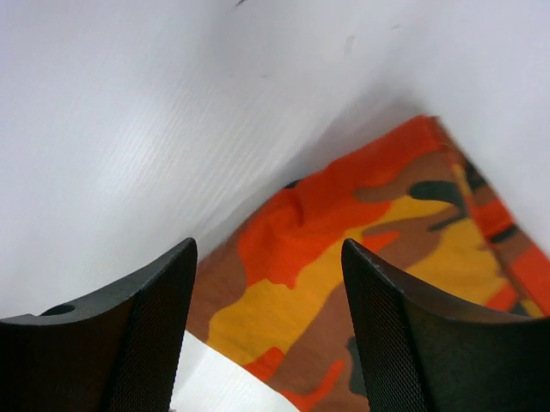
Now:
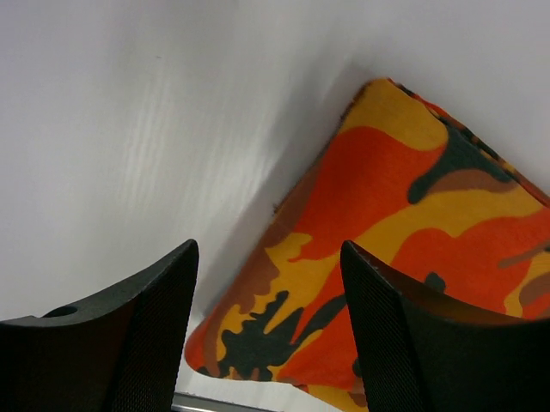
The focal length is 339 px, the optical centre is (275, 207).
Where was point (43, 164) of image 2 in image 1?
[114, 139]
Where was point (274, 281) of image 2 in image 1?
moved
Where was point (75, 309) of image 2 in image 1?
on the gripper
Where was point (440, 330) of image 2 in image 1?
on the gripper
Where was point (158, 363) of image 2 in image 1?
on the gripper
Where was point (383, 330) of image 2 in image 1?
on the gripper
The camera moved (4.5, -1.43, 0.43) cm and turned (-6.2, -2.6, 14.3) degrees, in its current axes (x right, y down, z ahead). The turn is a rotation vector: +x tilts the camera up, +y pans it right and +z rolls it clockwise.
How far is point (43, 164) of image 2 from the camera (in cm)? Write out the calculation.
Same point in image 1: (114, 139)
Lens distortion: small
Without the rotation = (114, 139) rotated by (6.2, 2.6, -14.3) degrees = (113, 143)
Disparity in x = 113 - 43 = 70 px
Pixels from centre = 113 - 275 = -162 px
Depth = (focal length * move right - pixels from centre * move ahead) / disparity = (339 * 4.5 - (-162) * 0.43) / 70 = (1525.5 - (-69.66)) / 70 = 1595.16 / 70 = 22.8 cm
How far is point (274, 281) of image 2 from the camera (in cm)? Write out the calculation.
Same point in image 1: it moved, so can't triangulate
Estimated depth ~ 20.5 cm
